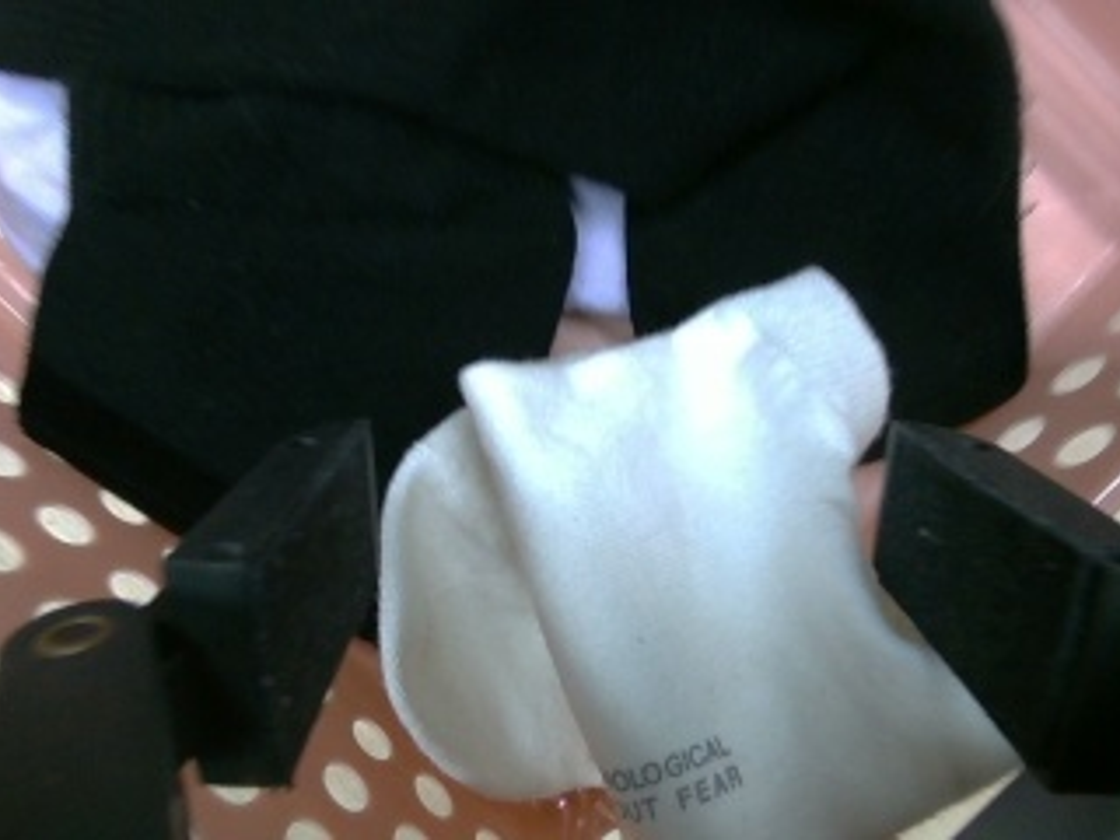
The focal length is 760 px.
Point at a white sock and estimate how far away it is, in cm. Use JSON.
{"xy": [624, 502], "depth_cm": 10.9}
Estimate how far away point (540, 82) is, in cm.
12.4
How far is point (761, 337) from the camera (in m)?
0.124
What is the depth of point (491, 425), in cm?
9.6
